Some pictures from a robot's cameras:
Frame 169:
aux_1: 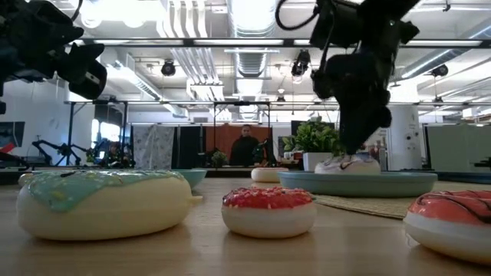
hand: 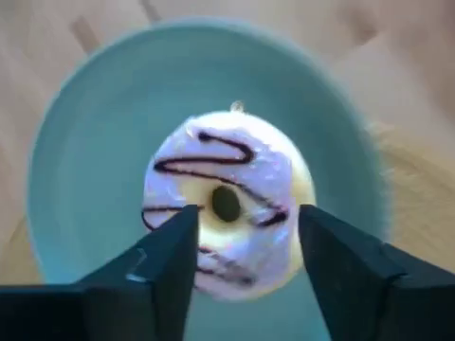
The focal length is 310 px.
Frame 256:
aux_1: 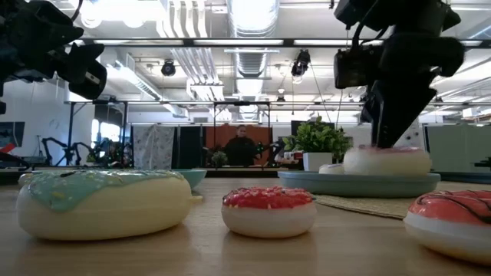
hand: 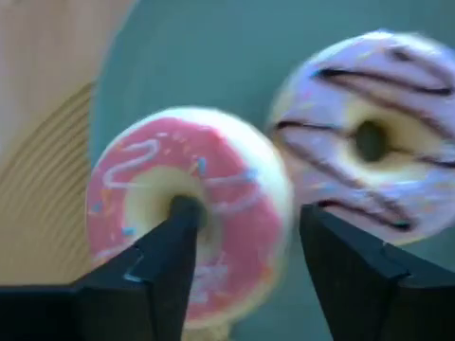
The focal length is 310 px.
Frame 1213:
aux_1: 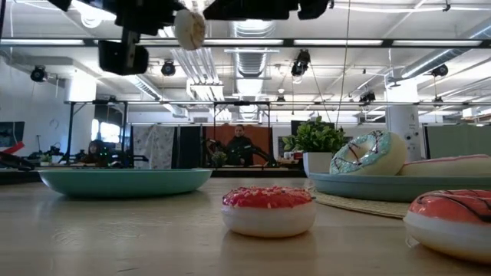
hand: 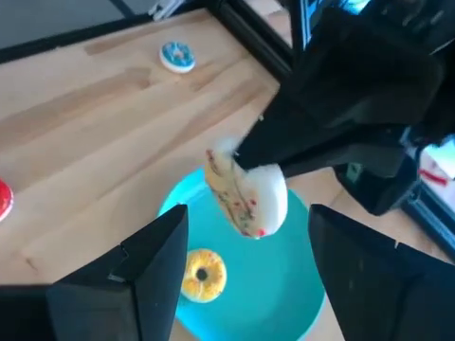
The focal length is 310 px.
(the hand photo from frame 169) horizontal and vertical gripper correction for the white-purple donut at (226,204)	Left 1.1 cm, up 0.1 cm
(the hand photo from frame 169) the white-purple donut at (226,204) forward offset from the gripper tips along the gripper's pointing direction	1.4 cm
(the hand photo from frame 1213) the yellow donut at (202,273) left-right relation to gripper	Left
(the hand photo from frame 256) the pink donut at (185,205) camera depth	10.6 cm
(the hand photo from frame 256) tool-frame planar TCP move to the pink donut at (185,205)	Left 2.5 cm, up 0.8 cm
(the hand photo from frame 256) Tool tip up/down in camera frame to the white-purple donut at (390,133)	Up
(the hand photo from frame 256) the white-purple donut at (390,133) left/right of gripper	Right
